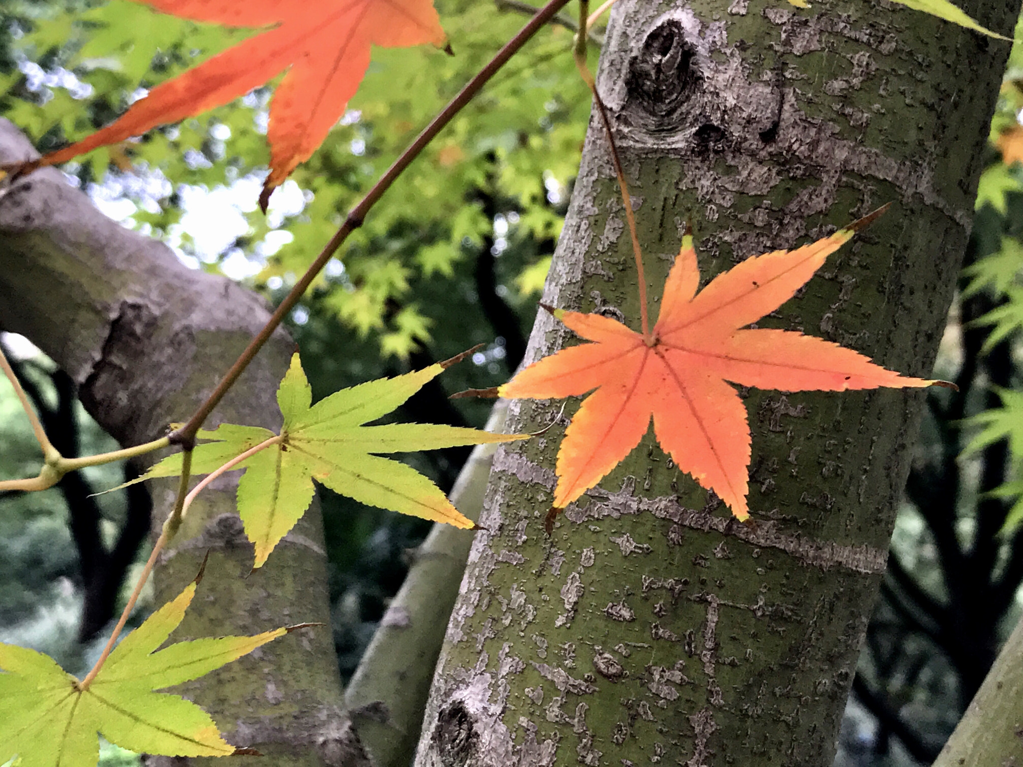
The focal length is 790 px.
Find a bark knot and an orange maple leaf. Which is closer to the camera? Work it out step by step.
Bark knot: at (662, 76), depth ≈ 15.7 cm
Orange maple leaf: at (692, 371), depth ≈ 12.3 cm
Compare the depths: 12.3 < 15.7
Closer: orange maple leaf
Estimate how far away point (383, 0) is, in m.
0.10
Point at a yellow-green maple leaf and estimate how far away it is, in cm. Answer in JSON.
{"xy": [330, 455], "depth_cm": 13.0}
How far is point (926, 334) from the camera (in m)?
0.16
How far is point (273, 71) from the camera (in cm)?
9.6
